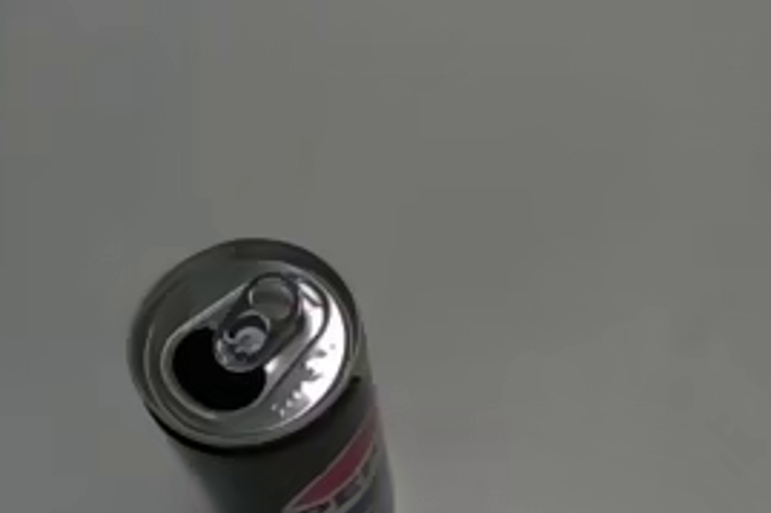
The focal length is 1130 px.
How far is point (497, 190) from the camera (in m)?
0.39
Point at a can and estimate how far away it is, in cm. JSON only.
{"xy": [270, 414], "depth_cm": 24.0}
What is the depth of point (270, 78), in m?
0.41
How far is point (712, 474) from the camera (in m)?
0.34
